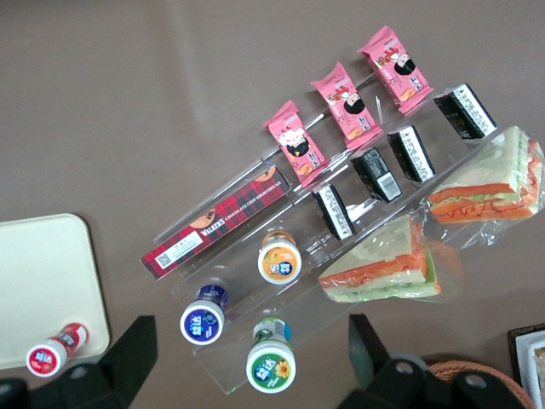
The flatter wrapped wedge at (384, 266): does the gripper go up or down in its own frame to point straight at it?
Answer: Down.
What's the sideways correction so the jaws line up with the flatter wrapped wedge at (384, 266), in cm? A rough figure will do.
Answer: 12 centimeters right.
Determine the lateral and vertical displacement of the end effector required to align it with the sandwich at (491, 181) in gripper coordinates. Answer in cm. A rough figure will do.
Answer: 23 centimeters right, 5 centimeters up.
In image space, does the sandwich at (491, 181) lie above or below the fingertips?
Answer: Above.
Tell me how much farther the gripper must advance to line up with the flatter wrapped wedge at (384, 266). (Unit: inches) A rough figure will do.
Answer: 8 inches.
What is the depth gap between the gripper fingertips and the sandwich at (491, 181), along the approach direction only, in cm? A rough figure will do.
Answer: 19 centimeters.
